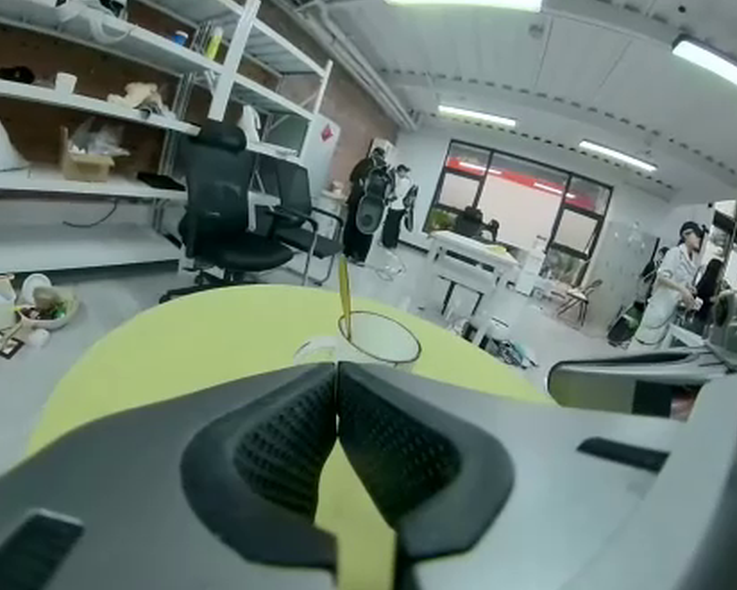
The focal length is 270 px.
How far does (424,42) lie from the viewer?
2809mm

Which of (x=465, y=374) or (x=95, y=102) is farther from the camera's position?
(x=95, y=102)

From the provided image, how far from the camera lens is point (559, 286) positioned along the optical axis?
5.52m

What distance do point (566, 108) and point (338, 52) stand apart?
3699mm

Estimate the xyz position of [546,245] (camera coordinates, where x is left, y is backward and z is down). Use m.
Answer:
(-4.042, -5.617, -0.941)

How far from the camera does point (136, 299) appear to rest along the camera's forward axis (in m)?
1.49

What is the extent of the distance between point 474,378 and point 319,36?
4033mm

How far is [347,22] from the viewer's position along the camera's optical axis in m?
2.63

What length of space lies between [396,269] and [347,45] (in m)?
3.51

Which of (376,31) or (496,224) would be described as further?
(496,224)

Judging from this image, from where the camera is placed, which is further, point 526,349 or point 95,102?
point 526,349

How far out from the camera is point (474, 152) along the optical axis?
5634 millimetres

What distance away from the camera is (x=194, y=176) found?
142.7 centimetres

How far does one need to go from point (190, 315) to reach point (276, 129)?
10.284 ft

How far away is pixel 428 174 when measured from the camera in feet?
20.22

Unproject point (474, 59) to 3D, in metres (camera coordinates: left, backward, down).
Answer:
(-1.704, -2.944, -3.316)

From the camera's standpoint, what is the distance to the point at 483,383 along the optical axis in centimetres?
49.2
